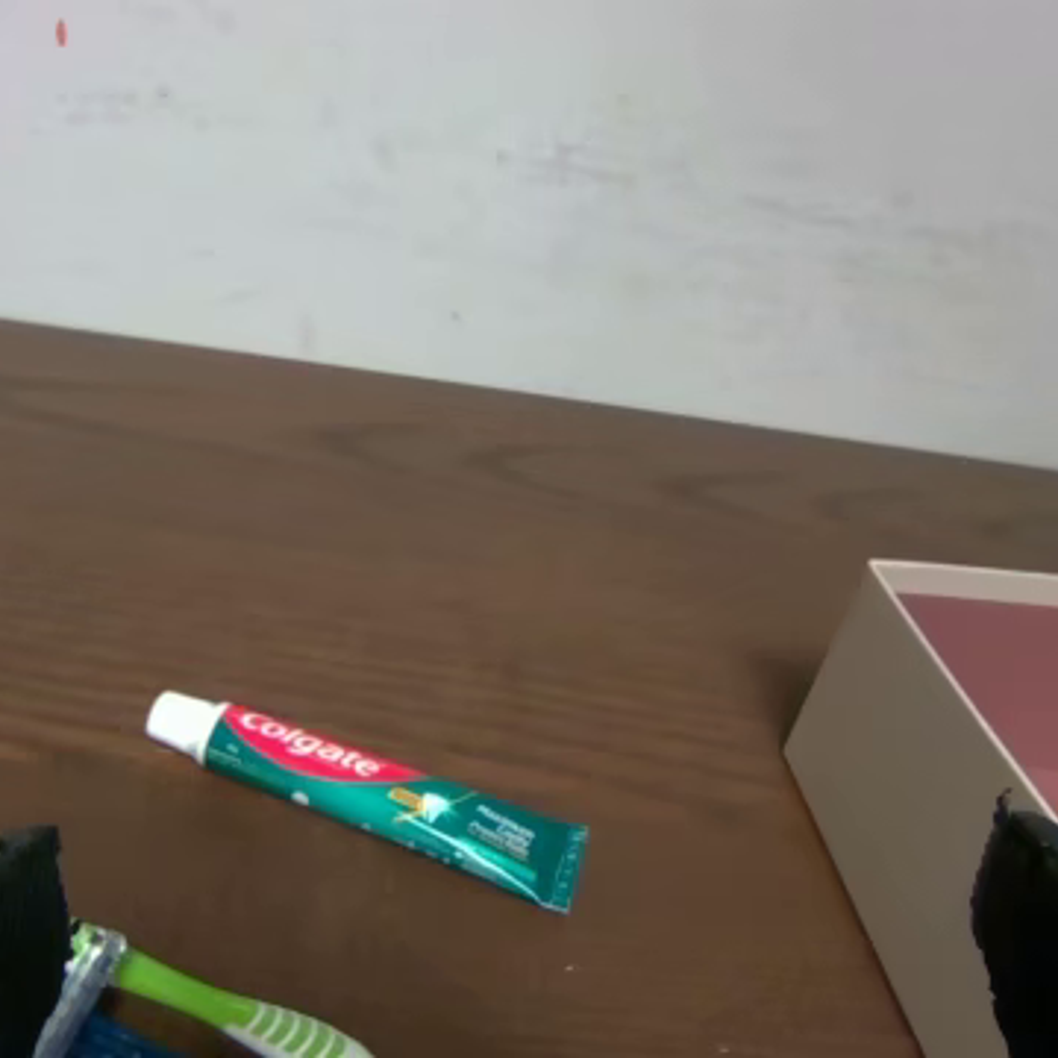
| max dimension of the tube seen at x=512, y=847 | 146 mm |
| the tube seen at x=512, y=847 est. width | 23 mm |
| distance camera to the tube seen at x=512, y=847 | 297 mm |
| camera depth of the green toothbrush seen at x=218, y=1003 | 240 mm |
